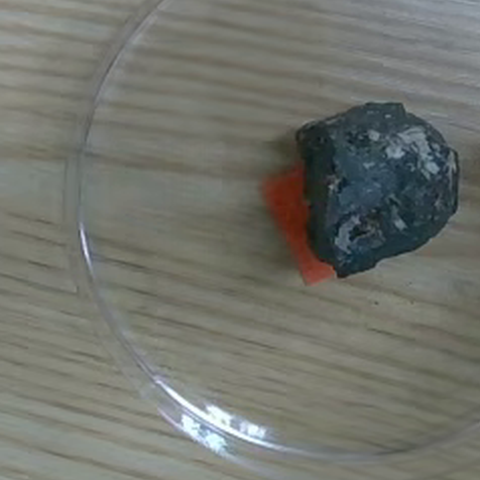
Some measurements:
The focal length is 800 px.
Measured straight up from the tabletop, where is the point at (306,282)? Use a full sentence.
The point at (306,282) is 0.000 metres above the tabletop.

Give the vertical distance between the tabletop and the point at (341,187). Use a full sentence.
The point at (341,187) is 0.019 metres above the tabletop.

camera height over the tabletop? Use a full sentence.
The camera is 0.138 metres above the tabletop.

